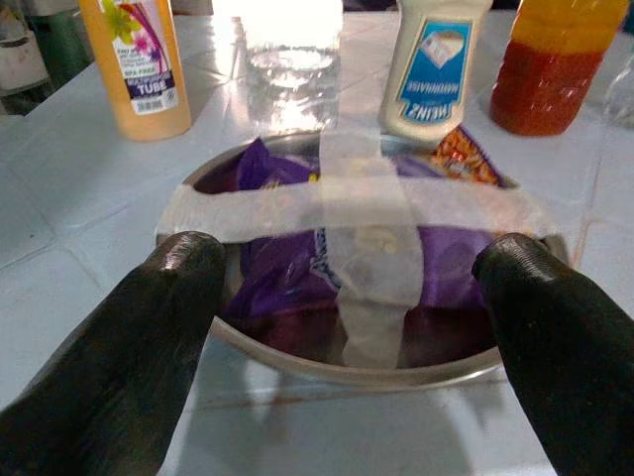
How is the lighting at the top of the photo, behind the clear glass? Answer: Very bright and overexposed
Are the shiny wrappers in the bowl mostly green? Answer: No, they are mostly purple
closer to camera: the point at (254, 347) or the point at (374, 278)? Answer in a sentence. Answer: When the point at (254, 347) and the point at (374, 278) are compared by distance to the camera, the closer is the point at (254, 347).
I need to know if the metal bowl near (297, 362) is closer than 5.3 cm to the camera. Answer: no
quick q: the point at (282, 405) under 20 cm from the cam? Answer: yes
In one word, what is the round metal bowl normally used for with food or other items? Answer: holding
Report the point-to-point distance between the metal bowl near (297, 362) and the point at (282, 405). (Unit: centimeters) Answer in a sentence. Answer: distance from the metal bowl near (297, 362) to the point at (282, 405) is roughly 2 cm
